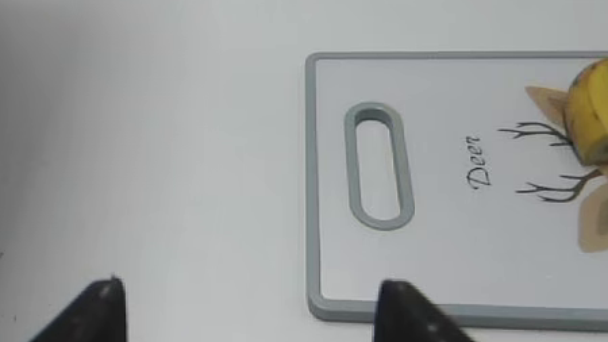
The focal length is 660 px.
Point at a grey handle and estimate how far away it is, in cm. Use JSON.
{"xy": [377, 112], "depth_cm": 48.0}
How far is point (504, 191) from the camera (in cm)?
42.6
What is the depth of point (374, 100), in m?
0.488
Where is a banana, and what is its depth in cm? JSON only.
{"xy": [603, 139], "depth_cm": 41.6}
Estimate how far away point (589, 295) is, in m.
0.375
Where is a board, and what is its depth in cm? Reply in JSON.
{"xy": [519, 235], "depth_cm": 40.4}
